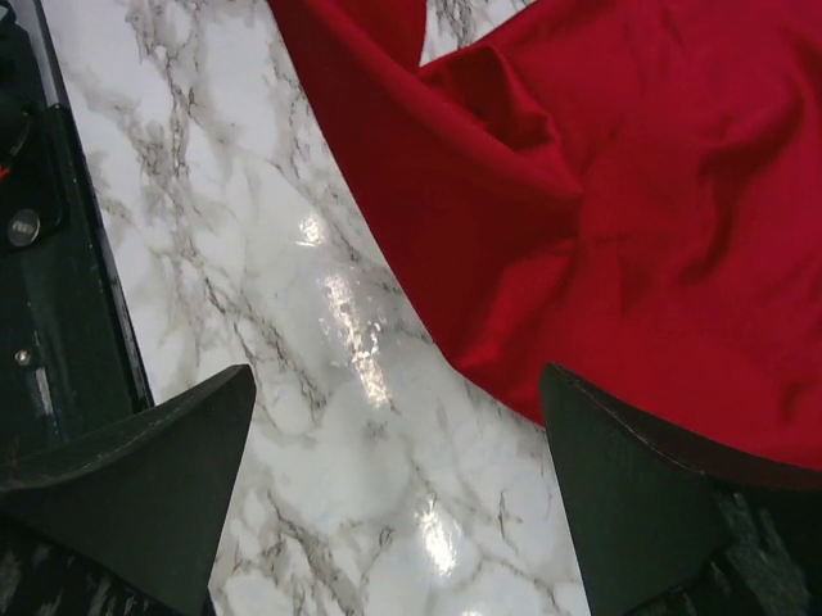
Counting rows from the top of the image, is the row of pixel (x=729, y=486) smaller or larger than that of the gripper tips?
larger
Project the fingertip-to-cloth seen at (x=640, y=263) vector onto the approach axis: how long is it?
115mm
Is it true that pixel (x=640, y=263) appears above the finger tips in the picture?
yes
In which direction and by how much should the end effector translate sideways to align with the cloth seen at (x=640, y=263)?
131mm right
